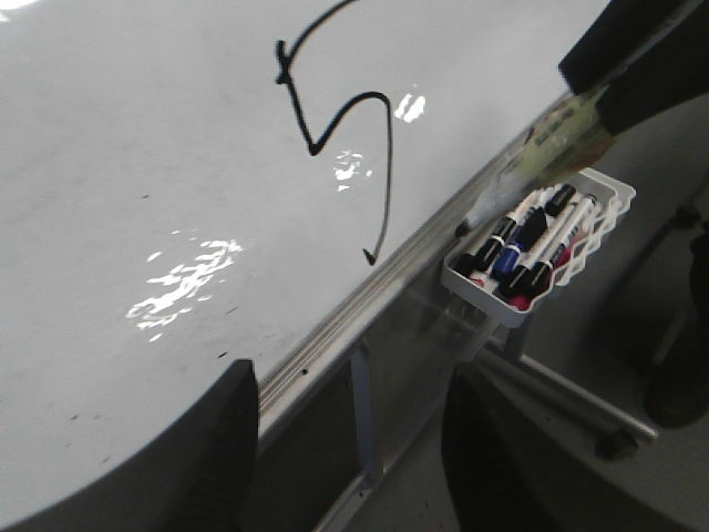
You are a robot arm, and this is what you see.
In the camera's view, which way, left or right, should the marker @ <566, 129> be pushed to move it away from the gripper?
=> Right.
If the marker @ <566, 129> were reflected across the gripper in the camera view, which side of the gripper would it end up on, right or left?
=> Left.
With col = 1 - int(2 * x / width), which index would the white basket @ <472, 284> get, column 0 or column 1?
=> Column 0.
